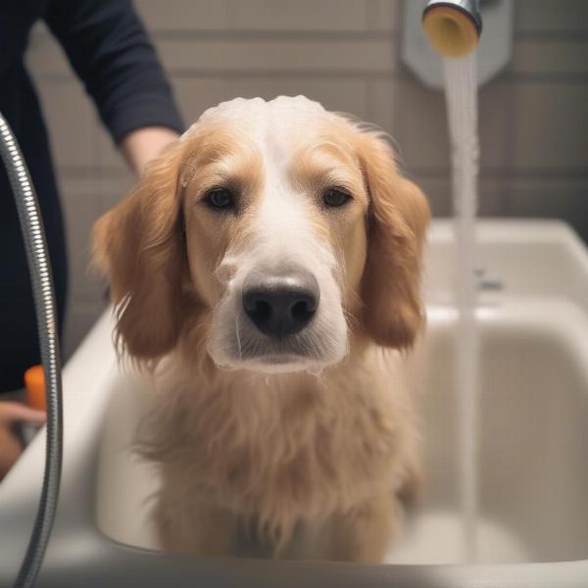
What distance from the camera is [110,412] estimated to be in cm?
82

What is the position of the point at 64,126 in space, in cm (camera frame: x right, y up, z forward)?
(-43, 31, 140)

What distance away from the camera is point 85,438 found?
74cm

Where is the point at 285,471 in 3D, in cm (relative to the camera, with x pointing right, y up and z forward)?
(-1, -18, 77)

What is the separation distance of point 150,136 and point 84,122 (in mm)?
572

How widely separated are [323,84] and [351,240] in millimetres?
747

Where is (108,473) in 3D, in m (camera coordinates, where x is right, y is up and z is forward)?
(-0.20, -0.19, 0.79)

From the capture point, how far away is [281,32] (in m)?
1.33

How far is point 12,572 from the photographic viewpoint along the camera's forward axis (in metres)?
0.54

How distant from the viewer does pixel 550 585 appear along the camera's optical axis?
1.68 feet

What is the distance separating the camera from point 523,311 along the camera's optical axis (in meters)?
1.16

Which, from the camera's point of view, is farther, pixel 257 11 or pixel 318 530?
pixel 257 11

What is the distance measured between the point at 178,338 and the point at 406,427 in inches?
11.7

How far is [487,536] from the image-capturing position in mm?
1089

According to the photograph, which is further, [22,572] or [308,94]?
[308,94]

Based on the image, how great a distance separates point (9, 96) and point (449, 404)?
29.2 inches

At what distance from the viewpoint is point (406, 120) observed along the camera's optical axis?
1.36 m

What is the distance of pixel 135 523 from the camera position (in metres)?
0.82

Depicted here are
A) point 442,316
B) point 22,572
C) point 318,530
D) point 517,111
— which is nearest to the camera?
point 22,572

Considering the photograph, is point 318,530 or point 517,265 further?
point 517,265

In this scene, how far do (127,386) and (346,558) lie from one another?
32cm

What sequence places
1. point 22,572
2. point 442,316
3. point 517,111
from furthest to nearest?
point 517,111, point 442,316, point 22,572

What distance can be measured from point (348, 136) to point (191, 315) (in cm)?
23
